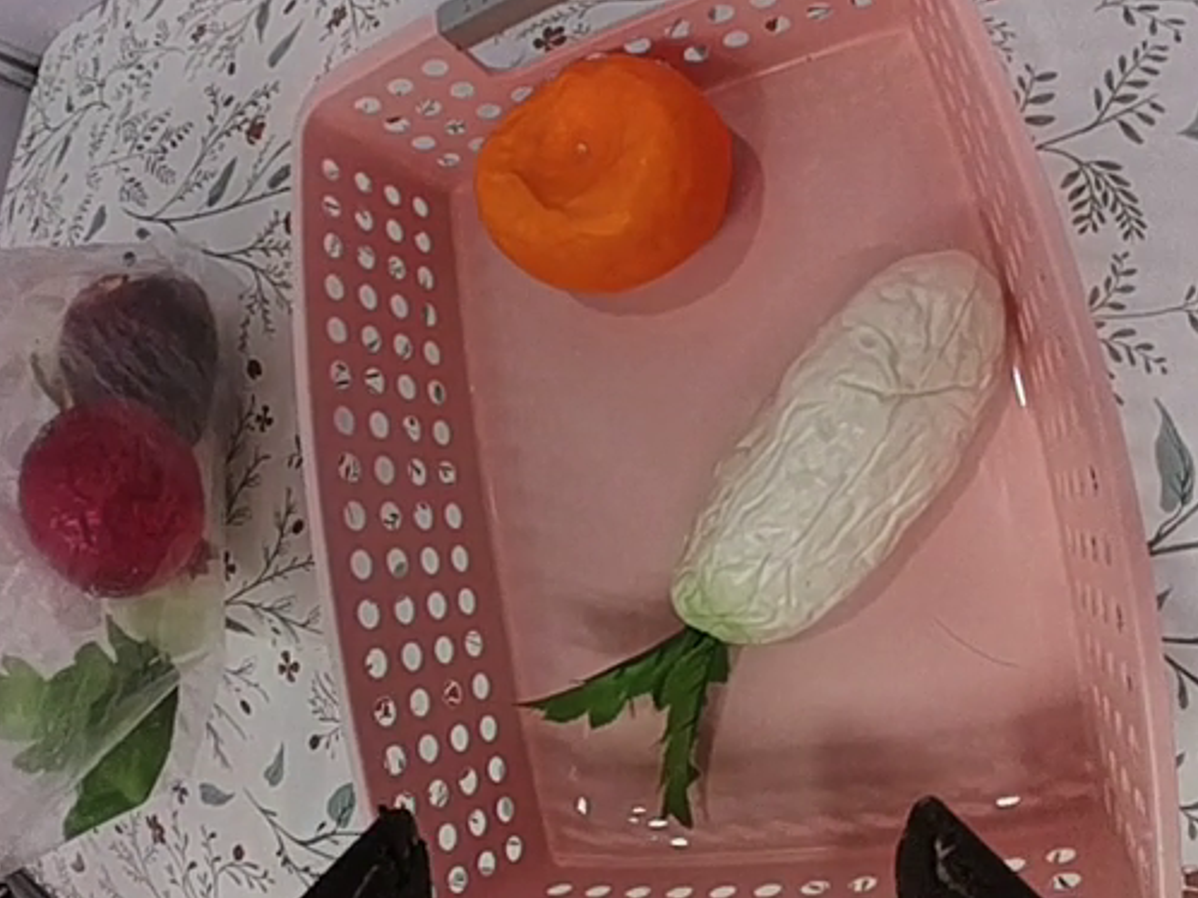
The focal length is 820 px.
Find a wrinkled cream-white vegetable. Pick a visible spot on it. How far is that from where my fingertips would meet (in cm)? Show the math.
Where the fingertips would meet: at (660, 847), depth ≈ 9.3 cm
Wrinkled cream-white vegetable: at (839, 457), depth ≈ 20.0 cm
Forward = object depth − fingertip depth = 20.0 − 9.3 = 10.7 cm
Right of the fingertips ≈ 4.6 cm
Down from the fingertips ≈ -4.5 cm
Distance = √(forward² + right² + down²) = √(10.7² + 4.6² + (-4.5)²) = 12.5 cm
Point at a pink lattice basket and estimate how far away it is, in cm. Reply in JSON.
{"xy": [358, 457], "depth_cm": 24.3}
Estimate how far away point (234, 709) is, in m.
0.350
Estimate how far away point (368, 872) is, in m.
0.075
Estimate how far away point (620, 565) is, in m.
0.272
